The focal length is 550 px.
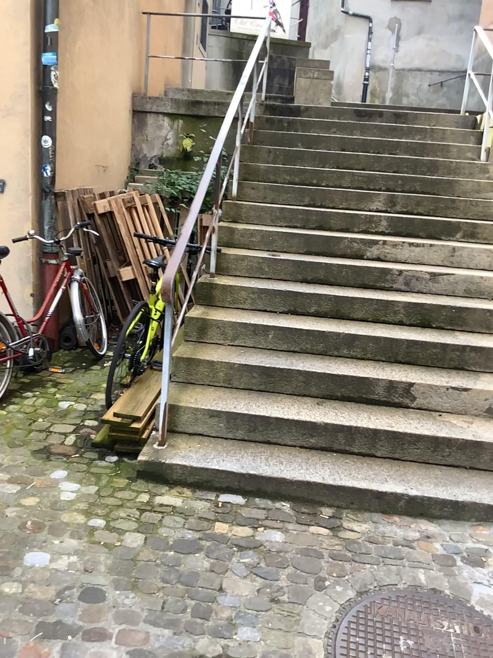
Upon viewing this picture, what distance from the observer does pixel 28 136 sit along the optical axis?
3879mm

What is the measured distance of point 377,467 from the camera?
2754mm

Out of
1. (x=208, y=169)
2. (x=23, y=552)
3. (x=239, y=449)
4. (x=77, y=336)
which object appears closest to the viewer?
(x=23, y=552)

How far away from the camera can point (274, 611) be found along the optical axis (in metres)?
1.97

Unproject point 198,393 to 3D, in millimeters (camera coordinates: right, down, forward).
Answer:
(-271, 405, 3096)

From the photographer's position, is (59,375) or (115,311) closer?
(59,375)

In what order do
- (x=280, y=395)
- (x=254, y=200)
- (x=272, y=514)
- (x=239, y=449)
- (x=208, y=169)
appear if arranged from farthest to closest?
(x=254, y=200)
(x=208, y=169)
(x=280, y=395)
(x=239, y=449)
(x=272, y=514)

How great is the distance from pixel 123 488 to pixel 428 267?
2615mm

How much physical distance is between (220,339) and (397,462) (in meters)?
1.29

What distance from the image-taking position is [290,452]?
285cm

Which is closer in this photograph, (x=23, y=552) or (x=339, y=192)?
(x=23, y=552)

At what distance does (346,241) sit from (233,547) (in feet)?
8.81

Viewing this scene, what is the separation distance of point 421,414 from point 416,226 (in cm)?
195

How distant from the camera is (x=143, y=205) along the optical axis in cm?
455

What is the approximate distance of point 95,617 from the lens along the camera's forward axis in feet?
6.12

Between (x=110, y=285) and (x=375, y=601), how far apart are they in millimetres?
3393

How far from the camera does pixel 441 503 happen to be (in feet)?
8.50

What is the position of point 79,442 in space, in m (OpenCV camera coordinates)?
(-0.90, 0.65, 2.95)

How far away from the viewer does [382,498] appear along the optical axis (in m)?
2.62

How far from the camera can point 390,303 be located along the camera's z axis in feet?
12.1

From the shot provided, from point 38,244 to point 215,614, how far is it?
3.01 metres

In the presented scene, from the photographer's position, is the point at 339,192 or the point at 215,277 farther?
the point at 339,192

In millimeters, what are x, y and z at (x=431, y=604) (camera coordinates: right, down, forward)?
(700, 1063, 2057)
